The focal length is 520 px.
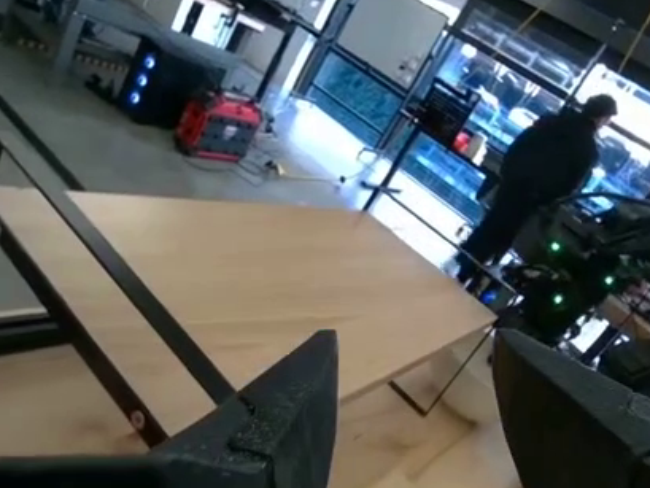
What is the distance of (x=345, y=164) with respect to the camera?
15.771 ft

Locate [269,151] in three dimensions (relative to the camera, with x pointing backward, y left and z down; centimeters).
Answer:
(-448.8, 46.3, -78.4)

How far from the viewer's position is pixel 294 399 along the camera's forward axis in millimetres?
73

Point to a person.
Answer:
[541,154]

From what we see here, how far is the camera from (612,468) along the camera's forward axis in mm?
60

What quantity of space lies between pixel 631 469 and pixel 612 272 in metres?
0.61

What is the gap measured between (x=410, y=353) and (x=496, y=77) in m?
4.12

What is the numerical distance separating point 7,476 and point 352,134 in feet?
16.19

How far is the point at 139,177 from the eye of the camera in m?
2.91

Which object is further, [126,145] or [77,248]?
[126,145]

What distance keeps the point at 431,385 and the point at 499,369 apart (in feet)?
1.94

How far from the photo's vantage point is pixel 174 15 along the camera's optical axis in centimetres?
382.9

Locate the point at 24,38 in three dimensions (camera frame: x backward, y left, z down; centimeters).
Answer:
(-379.3, 207.2, -142.0)

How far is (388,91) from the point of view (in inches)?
181.24

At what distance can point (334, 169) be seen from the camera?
4.83 metres

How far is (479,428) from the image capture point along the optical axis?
622 millimetres

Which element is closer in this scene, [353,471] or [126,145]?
[353,471]

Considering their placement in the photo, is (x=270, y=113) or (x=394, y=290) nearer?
(x=394, y=290)
